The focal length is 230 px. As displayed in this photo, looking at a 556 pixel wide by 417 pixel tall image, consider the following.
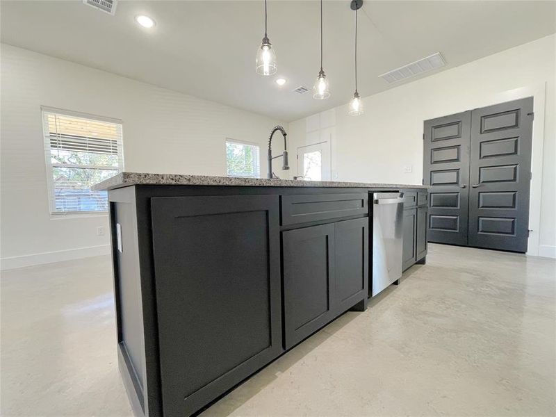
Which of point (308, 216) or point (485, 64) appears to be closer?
point (308, 216)

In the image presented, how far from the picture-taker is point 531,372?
1083 millimetres

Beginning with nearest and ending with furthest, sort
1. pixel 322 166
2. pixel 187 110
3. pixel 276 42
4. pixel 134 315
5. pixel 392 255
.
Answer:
pixel 134 315, pixel 392 255, pixel 276 42, pixel 187 110, pixel 322 166

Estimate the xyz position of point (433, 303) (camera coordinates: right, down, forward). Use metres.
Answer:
(1.23, 0.75, 1.79)

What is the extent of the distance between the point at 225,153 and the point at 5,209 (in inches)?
135

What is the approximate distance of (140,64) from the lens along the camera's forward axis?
339cm

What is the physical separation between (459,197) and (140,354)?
4.46 m

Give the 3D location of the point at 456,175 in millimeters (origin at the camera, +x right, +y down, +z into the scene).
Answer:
(2868, -531, 3650)

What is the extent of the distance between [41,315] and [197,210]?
6.46ft

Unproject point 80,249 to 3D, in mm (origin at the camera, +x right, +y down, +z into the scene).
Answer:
(-3016, 620, 3461)

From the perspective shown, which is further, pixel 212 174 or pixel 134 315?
pixel 212 174

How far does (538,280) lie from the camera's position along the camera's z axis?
2180 millimetres

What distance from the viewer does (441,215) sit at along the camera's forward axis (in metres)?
3.83

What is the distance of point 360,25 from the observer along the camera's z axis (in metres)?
2.71

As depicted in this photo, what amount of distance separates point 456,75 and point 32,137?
20.7 ft

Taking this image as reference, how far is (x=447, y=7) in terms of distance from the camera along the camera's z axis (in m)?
2.45

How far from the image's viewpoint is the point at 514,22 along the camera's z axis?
2.67 metres

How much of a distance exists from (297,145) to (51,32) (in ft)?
15.7

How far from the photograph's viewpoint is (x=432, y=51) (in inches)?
126

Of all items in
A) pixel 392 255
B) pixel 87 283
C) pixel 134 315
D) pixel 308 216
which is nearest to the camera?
pixel 134 315

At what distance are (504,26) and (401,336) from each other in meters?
3.82

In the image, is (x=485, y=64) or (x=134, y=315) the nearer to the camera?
(x=134, y=315)

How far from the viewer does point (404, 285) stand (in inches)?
85.4
